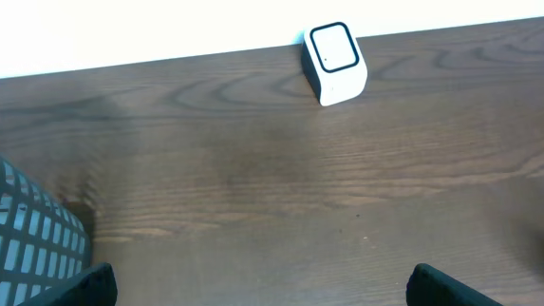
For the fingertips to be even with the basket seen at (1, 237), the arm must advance fourteen centimetres.
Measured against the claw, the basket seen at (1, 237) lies left.
